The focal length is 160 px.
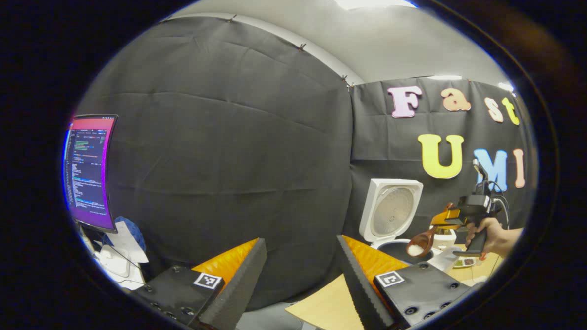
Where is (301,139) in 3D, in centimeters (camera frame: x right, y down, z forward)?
(4.4, -16.1, 87.7)

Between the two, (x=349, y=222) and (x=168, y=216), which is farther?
(x=349, y=222)

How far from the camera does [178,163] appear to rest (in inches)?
17.27

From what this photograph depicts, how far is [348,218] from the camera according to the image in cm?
105.1

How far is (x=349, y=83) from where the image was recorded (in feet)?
4.711

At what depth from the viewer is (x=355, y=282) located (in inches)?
2.67

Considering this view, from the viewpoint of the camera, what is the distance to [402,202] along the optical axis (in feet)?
1.478

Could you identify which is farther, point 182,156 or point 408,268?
point 182,156

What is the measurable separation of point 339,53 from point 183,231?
11.981ft

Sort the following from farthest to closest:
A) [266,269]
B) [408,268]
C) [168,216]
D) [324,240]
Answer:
[324,240] > [266,269] > [168,216] > [408,268]

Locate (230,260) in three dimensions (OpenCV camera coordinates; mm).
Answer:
(-50, 83, 94)

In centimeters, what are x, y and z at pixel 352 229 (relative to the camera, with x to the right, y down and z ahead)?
(42.4, 52.9, 100.4)

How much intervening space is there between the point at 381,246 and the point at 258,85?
0.919 m

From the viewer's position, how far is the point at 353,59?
2349 millimetres

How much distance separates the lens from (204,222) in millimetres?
503

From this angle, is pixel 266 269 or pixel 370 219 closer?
pixel 370 219

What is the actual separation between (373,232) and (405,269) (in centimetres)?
49.5

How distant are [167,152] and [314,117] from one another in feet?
2.738

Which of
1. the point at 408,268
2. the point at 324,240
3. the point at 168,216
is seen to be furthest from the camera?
the point at 324,240

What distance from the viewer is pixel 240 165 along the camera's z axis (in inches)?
24.24

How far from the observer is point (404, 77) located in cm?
96.3

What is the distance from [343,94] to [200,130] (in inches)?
47.73

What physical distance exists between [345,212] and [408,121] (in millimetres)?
927
